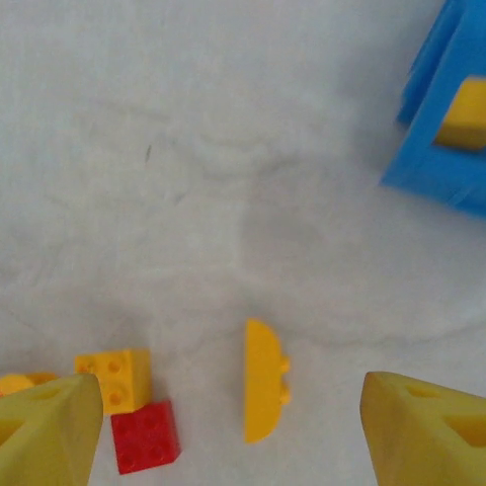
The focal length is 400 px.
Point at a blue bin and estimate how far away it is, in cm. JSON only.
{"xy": [476, 187], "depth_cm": 20.8}
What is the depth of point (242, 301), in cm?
25.1
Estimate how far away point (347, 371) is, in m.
0.235
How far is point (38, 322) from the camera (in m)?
0.258
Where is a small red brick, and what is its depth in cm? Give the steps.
Location: (145, 435)
Opposite edges: (114, 443), (176, 431)
Apparent size = √((176 − 114)² + (443 − 431)²) = 63 px
True size ≈ 3.4 cm
Distance = focal length × true size / apparent size = 400 × 3.4 / 63 = 21.6 cm
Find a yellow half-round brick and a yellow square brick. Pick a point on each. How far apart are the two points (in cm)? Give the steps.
Yellow half-round brick: pixel (263, 380), depth ≈ 20.8 cm
Yellow square brick: pixel (116, 377), depth ≈ 20.7 cm
Gap in the image plane ≈ 7.7 cm
Depth gap = 20.8 − 20.7 = 0.1 cm
Total distance = √(gap in the image plane² + depth gap²) = √(7.7² + 0.1²) = 7.7 cm
